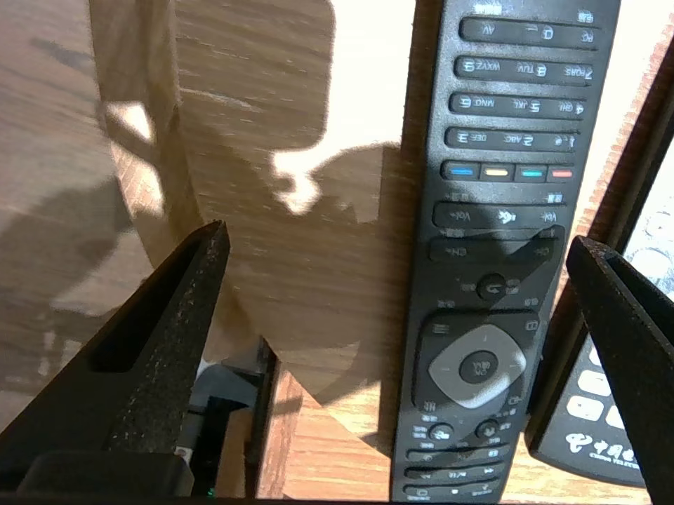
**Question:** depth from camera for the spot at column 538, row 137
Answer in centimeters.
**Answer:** ~10 centimeters

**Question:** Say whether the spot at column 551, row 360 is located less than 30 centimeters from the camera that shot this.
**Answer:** yes

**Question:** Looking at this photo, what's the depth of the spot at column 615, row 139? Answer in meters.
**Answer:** ~0.14 meters

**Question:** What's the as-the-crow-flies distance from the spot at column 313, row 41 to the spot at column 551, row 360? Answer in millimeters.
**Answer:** ~136 millimeters

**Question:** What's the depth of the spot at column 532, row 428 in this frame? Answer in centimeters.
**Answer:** ~17 centimeters

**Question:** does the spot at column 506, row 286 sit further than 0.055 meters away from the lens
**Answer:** yes

